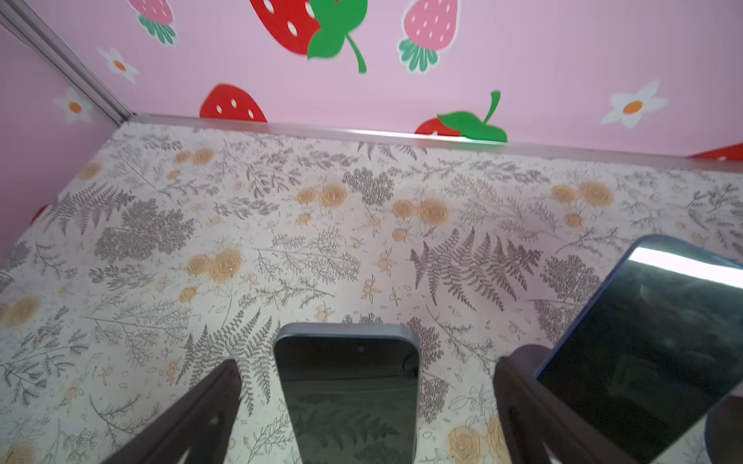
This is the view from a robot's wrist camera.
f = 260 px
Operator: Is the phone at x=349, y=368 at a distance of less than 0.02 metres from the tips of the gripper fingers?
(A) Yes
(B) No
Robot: B
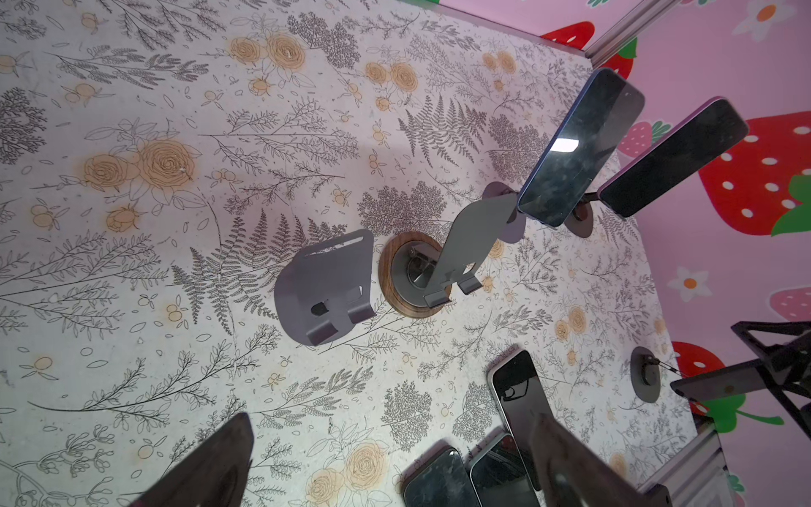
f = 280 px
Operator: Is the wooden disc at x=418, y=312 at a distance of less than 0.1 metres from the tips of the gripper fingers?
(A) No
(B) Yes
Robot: A
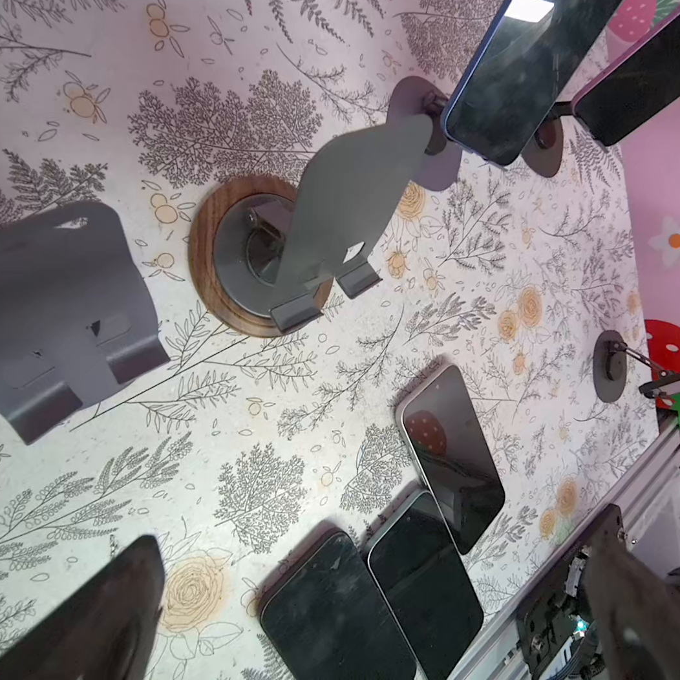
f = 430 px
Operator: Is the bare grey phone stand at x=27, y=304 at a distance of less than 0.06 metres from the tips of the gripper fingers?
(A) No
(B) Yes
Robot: A
